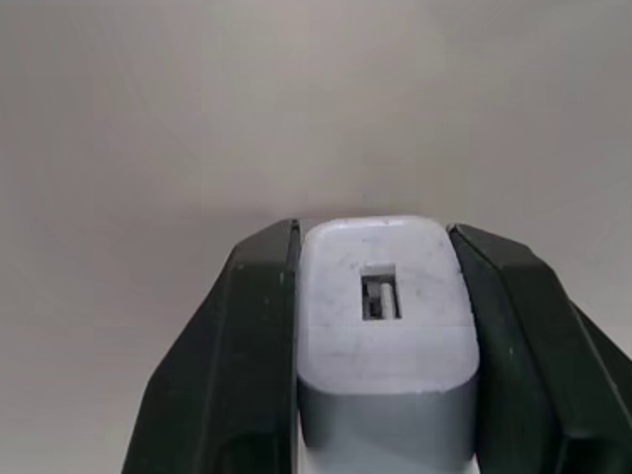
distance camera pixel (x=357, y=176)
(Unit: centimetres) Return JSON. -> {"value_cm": 10.9}
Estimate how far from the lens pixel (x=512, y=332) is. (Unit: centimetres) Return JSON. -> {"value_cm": 7.3}
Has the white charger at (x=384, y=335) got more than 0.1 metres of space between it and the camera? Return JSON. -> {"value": false}
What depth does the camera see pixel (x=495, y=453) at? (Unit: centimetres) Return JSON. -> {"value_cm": 7.6}
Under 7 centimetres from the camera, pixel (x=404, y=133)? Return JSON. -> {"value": false}
